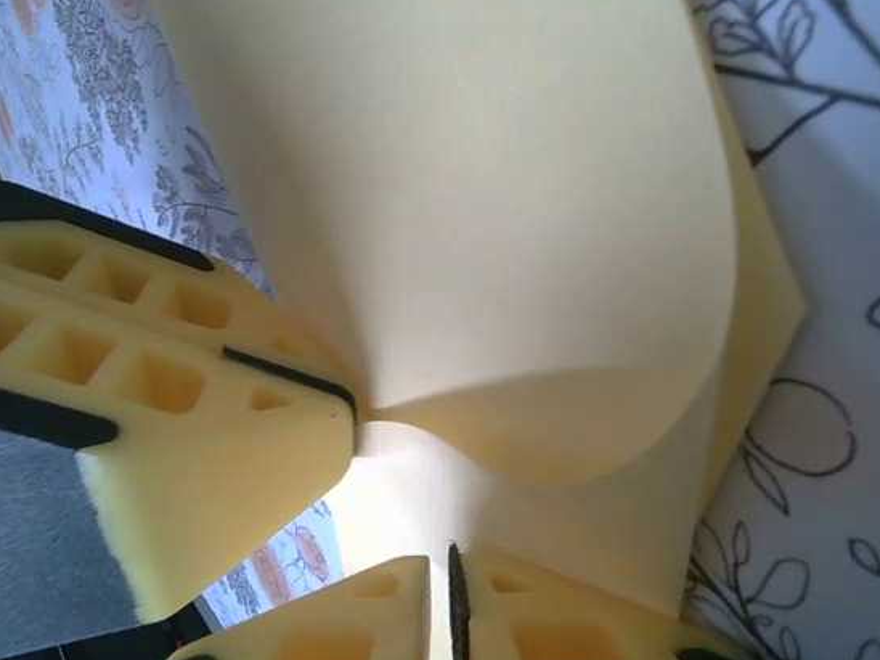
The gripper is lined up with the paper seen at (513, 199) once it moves 1 cm to the right and 6 cm up.
